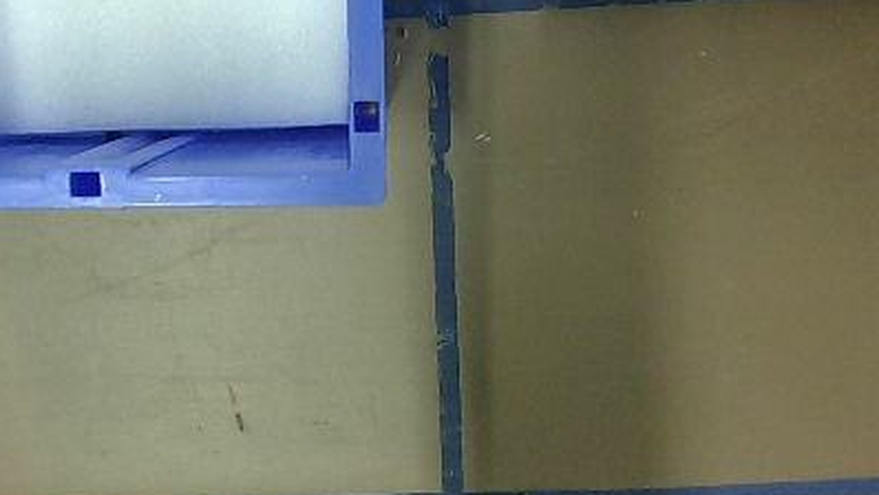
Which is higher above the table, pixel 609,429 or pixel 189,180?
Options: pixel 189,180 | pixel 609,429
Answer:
pixel 189,180
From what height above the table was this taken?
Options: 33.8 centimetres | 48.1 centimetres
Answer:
48.1 centimetres
